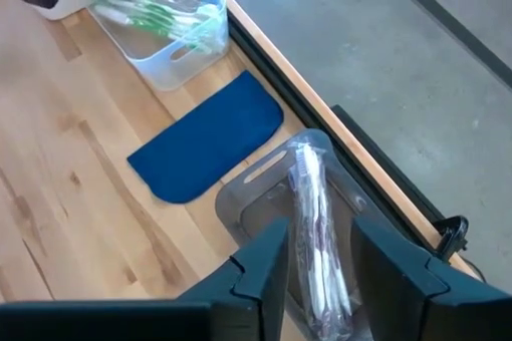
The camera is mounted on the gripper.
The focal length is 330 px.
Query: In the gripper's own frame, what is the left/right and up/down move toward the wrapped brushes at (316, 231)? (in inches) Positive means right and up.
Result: [0.4, -4.5]
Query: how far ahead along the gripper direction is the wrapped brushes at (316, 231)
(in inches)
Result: 7.9
